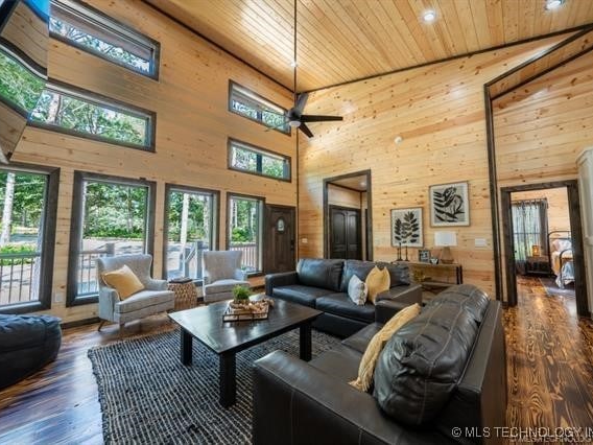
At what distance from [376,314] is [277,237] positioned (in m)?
4.26

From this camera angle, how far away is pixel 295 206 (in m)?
6.89

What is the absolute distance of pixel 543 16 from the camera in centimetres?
339

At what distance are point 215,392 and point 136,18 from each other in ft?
18.5

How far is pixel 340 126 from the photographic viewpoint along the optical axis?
615 cm

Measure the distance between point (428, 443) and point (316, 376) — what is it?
47cm

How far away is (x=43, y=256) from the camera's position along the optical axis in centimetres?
351

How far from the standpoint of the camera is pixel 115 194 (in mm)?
4218

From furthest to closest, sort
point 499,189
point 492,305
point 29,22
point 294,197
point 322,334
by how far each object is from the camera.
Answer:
point 294,197
point 499,189
point 322,334
point 492,305
point 29,22

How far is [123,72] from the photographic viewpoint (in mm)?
4252

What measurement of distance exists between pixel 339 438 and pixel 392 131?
5520mm

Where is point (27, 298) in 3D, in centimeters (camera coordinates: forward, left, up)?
(348, 349, -99)

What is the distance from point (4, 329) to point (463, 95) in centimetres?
674

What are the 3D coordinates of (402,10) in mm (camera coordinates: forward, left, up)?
(3610, -1543, 3061)

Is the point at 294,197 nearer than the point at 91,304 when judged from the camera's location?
No

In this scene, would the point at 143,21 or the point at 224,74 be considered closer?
the point at 143,21

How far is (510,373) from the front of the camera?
2.25 m

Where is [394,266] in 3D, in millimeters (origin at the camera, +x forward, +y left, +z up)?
(3285, -1293, -585)

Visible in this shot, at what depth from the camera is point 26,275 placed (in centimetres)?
352

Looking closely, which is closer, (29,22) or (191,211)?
(29,22)

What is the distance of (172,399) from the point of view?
196 centimetres

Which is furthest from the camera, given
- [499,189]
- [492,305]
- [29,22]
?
[499,189]

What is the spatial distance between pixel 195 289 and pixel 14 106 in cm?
349
